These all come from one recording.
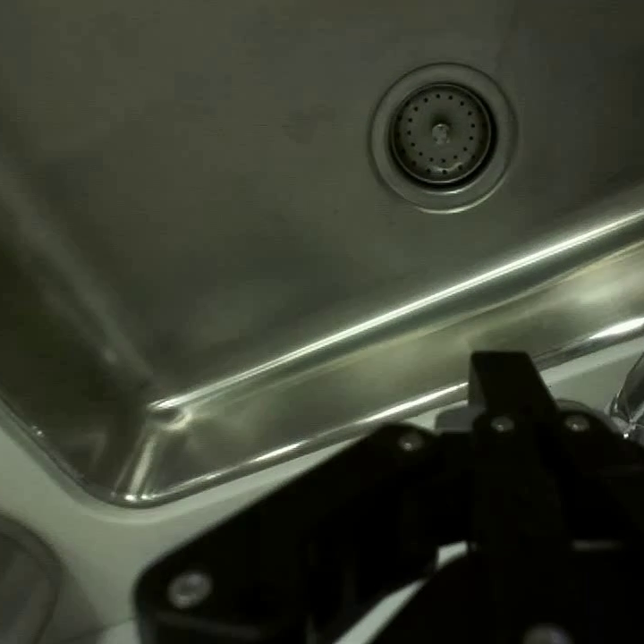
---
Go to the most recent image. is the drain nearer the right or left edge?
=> right
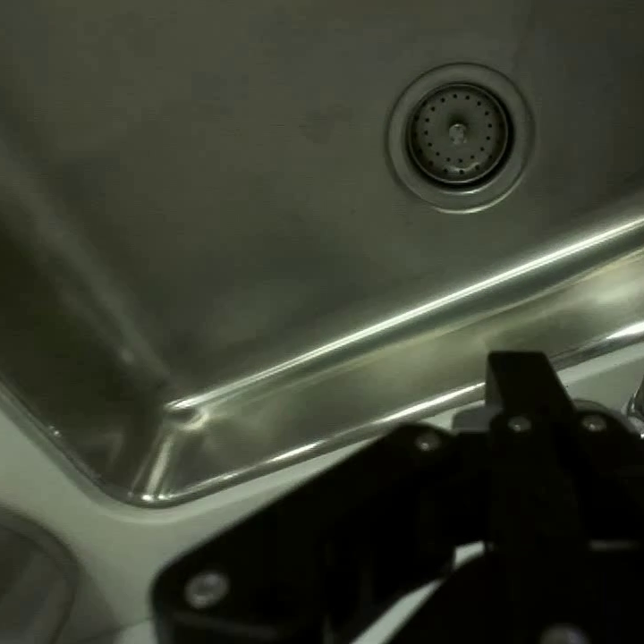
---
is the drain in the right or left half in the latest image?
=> right
